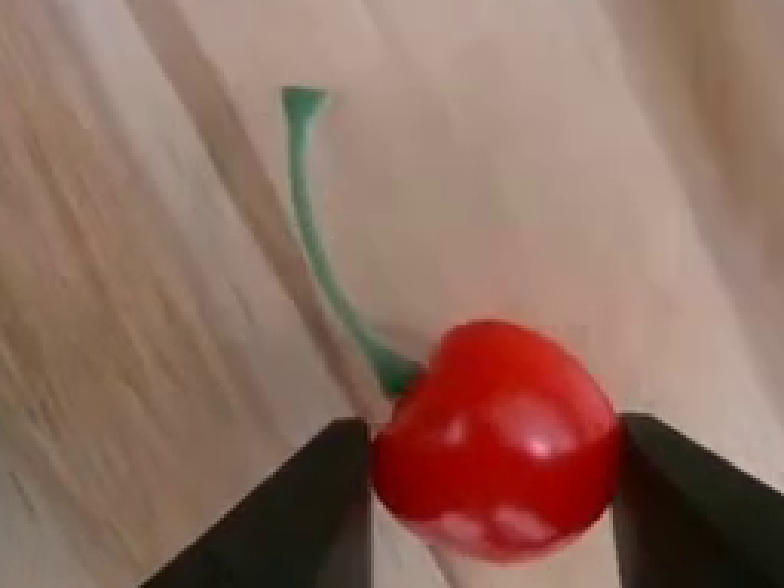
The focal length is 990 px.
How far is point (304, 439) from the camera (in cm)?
12.6
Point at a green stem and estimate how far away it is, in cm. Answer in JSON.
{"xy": [396, 369], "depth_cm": 12.1}
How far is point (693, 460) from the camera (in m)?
0.091
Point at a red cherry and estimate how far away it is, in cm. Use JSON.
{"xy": [497, 445], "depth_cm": 10.1}
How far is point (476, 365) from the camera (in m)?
0.107
